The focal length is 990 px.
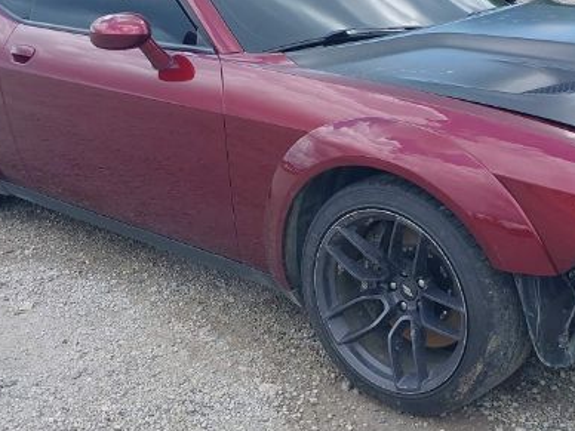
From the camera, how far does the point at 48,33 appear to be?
14.0 feet

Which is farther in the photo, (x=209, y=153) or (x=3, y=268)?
(x=3, y=268)

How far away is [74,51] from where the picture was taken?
4.08 m

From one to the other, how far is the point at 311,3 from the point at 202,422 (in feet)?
5.25

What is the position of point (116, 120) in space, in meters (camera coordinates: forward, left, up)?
(3.90, 0.67, 0.37)

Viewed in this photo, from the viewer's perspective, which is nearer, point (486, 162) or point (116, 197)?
point (486, 162)

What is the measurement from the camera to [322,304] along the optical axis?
3288 millimetres

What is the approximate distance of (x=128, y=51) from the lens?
3767 millimetres

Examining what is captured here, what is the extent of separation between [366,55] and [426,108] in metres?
0.53

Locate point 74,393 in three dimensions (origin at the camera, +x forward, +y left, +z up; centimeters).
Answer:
(350, 74, -61)

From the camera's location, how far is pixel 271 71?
3359 mm

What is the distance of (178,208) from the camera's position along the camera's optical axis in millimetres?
3784

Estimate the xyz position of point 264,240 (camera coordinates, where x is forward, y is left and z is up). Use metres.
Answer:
(3.45, 0.08, -0.09)

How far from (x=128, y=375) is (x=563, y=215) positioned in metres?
1.73

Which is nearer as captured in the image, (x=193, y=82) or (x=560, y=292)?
(x=560, y=292)

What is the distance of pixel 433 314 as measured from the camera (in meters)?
3.08

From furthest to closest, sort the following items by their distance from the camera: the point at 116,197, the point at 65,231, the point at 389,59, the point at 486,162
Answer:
1. the point at 65,231
2. the point at 116,197
3. the point at 389,59
4. the point at 486,162

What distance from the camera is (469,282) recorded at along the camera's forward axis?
2839mm

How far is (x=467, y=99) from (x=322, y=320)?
89 centimetres

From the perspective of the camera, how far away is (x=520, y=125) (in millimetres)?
2796

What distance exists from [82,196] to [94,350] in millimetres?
796

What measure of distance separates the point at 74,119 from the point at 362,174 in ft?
4.92

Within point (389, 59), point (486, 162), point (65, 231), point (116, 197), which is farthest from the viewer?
point (65, 231)
